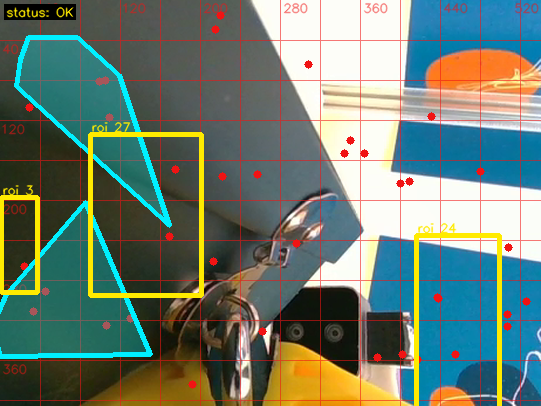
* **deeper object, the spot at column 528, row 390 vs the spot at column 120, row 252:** spot at column 528, row 390
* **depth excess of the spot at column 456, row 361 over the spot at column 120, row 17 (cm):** 62.0
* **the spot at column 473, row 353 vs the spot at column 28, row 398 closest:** spot at column 28, row 398
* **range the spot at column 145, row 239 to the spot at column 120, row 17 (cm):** 3.1
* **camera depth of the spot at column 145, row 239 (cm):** 6.2
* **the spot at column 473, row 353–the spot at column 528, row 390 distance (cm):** 7.6
